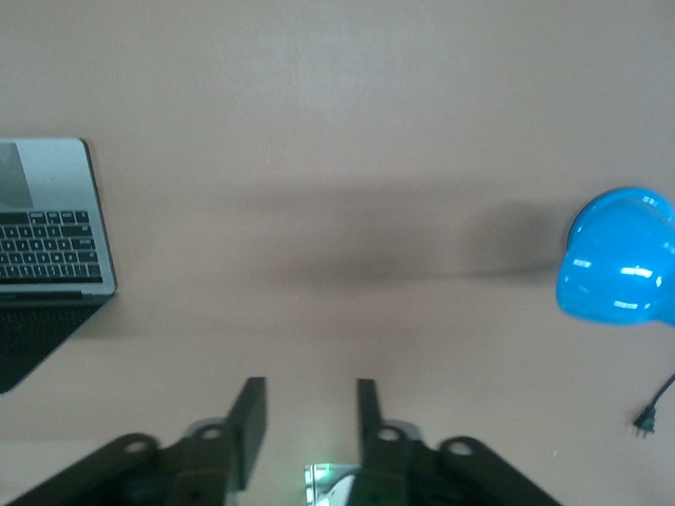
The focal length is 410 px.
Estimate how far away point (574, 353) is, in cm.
61.0
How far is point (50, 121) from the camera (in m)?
0.503
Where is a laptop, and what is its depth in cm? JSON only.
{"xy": [57, 274], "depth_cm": 56.2}
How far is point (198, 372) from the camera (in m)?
0.619
